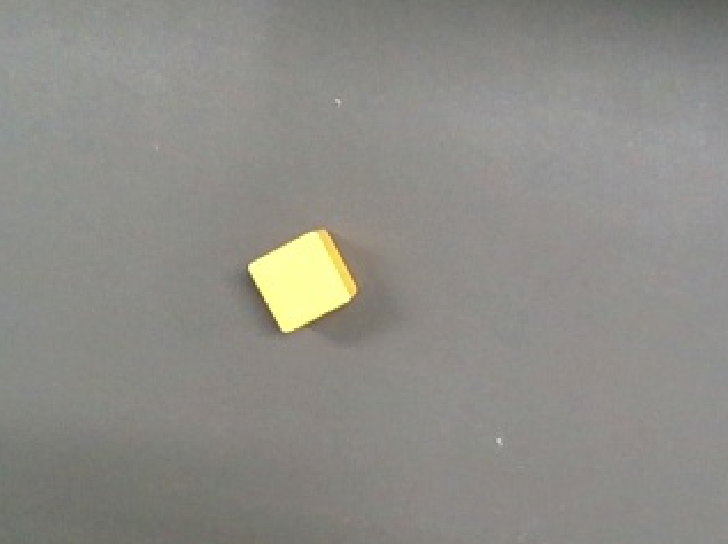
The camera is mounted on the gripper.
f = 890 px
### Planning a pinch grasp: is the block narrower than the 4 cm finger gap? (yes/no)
no

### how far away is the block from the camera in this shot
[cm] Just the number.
56.4

